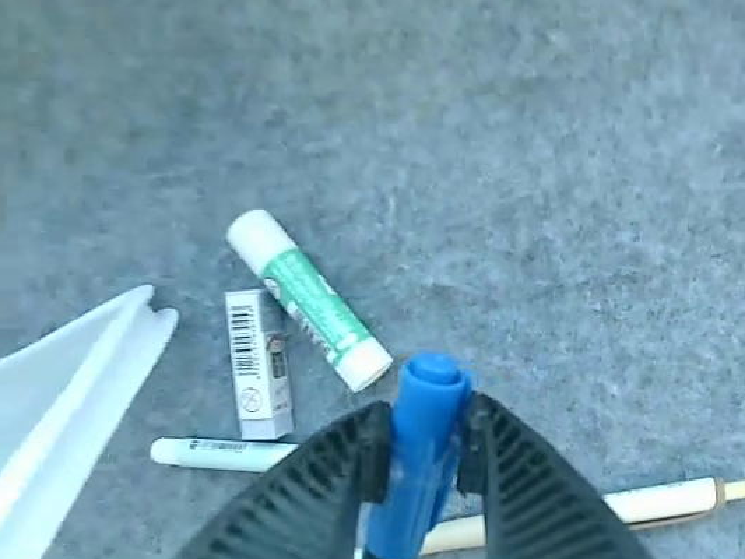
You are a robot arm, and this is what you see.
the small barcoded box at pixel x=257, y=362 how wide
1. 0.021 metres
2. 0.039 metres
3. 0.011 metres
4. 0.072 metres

1

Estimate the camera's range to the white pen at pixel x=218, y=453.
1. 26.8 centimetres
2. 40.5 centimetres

1

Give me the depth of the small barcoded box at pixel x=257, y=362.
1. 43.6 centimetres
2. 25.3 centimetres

2

